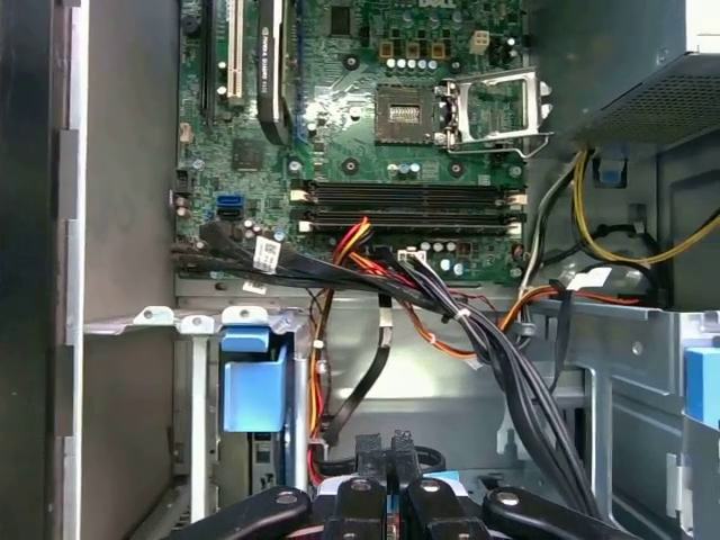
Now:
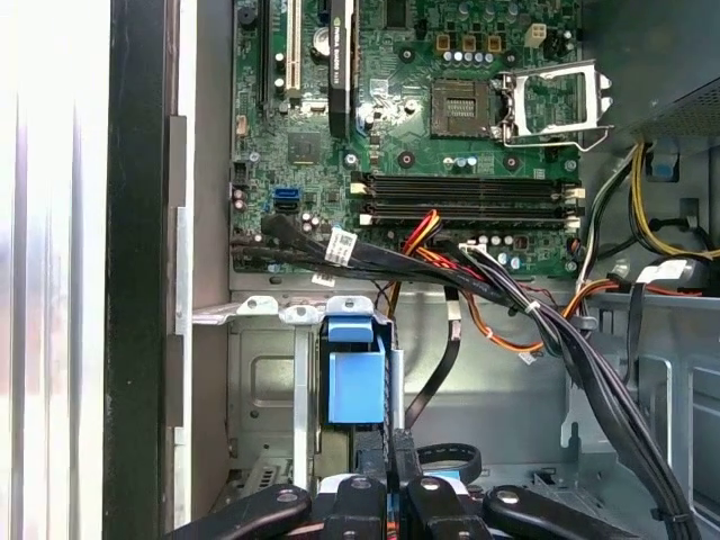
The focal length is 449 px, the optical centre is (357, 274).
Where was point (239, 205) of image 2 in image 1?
[181, 212]
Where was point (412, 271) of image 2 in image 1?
[339, 279]
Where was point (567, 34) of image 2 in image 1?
[510, 41]
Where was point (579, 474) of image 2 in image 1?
[525, 480]
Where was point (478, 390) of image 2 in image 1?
[425, 396]
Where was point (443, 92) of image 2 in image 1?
[387, 99]
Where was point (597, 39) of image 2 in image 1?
[544, 46]
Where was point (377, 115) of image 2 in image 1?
[321, 122]
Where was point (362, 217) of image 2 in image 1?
[302, 224]
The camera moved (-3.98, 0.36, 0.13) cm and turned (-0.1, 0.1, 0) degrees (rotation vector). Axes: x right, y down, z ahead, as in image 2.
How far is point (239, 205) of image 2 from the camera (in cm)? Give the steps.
Same point in image 1: (181, 212)
Lens distortion: small
Corrected for the turn = (181, 212) rotated by (0.1, -0.1, 0) degrees = (180, 211)
Shift in x = 180 - 239 = -59 px
Pixels from centre = 180 - 357 = -177 px
Depth = (focal length × move right - pixels from centre × move ahead) / shift = (449 × (-3.98) - (-177) × 0.13) / (-59) = (-1787.02 - (-23.01)) / (-59) = -1764.01 / (-59) = 29.9 cm
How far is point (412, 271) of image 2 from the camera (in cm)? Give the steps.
Same point in image 1: (339, 279)
Lens distortion: small
Corrected for the turn = (339, 279) rotated by (0.1, -0.1, 0) degrees = (338, 278)
Shift in x = 338 - 412 = -74 px
Pixels from centre = 338 - 357 = -19 px
Depth = (focal length × move right - pixels from centre × move ahead) / shift = (449 × (-3.98) - (-19) × 0.13) / (-74) = (-1787.02 - (-2.47)) / (-74) = -1784.55 / (-74) = 24.1 cm
